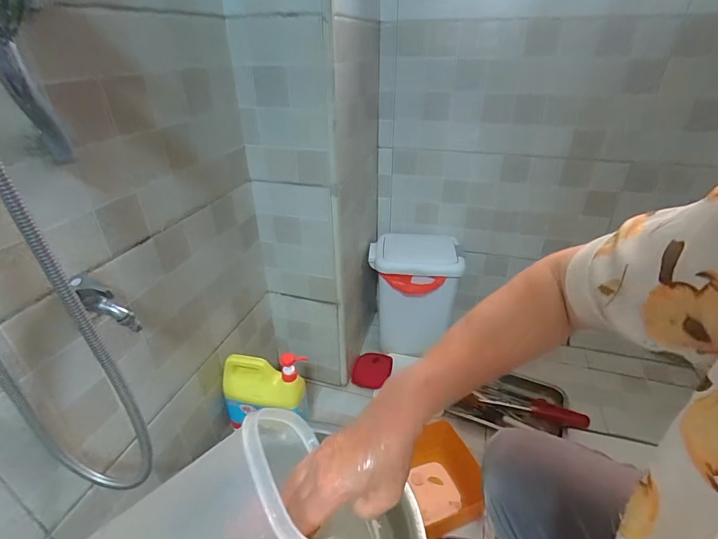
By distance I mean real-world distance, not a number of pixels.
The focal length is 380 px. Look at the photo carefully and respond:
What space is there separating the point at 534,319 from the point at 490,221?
0.810 meters

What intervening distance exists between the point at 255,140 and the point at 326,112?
0.165m

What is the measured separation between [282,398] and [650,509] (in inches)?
26.39

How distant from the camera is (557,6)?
870 millimetres

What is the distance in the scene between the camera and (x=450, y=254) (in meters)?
1.146

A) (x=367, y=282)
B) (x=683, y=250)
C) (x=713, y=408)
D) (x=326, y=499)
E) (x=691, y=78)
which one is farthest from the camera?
(x=367, y=282)

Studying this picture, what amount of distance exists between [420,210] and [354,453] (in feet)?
2.989

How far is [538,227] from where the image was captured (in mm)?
1082

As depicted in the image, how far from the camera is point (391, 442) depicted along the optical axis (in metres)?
0.311

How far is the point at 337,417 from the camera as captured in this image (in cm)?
101.0

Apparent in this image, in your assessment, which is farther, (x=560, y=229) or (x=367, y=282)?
(x=367, y=282)

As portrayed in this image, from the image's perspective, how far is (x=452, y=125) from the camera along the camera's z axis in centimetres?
103.9

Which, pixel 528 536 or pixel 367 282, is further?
pixel 367 282

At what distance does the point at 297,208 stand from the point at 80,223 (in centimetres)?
42.4

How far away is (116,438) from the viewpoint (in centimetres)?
58.9

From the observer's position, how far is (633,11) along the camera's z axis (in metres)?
0.821

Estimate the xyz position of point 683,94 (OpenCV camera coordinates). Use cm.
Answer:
(70.9, -38.2, 83.0)

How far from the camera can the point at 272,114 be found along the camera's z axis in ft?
2.591

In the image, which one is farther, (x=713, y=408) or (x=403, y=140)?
(x=403, y=140)

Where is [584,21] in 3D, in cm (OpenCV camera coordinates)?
(51.0, -56.1, 85.7)

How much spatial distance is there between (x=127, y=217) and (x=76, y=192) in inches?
3.32

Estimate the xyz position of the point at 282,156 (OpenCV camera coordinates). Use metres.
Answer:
(-0.162, -0.239, 0.801)

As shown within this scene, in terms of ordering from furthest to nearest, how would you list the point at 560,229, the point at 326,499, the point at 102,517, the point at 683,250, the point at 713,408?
the point at 560,229
the point at 102,517
the point at 326,499
the point at 683,250
the point at 713,408
